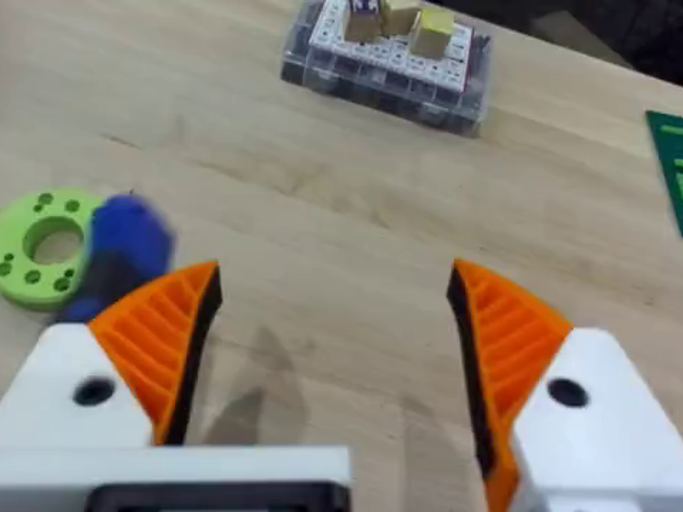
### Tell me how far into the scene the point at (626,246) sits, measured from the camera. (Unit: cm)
33.0

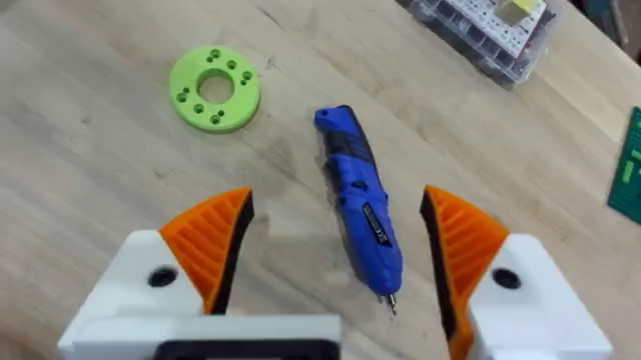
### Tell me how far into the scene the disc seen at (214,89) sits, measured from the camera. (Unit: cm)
38.9

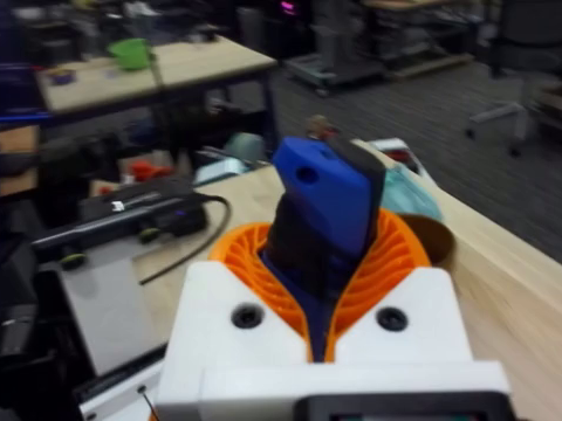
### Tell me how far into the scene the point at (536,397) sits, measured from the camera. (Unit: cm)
52.6

